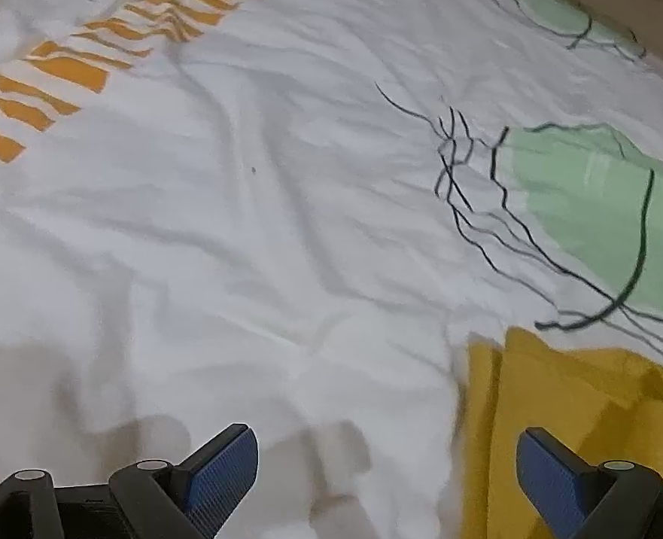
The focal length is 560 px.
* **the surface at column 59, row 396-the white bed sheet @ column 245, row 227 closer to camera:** The surface at column 59, row 396.
